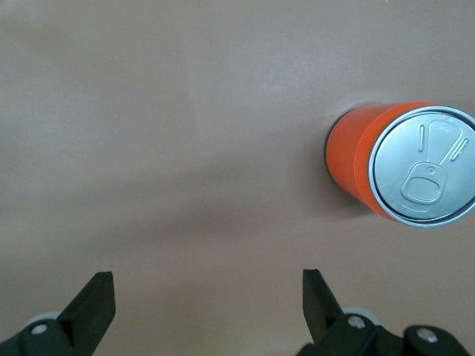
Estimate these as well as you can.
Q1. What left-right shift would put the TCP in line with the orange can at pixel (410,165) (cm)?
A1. 25.5 cm to the right

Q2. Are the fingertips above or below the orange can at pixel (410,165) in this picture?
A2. below

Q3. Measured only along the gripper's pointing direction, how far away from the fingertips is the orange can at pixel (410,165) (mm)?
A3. 264 mm

